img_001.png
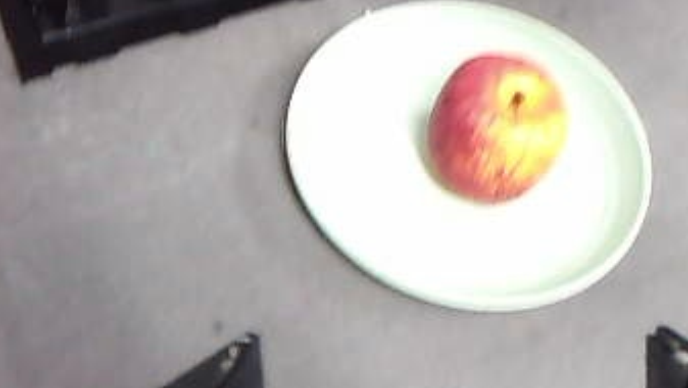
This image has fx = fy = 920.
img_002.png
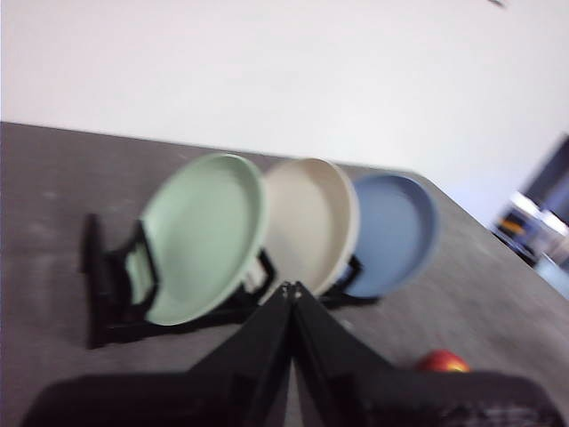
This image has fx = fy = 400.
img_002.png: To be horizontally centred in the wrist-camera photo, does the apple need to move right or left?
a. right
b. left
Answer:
b. left
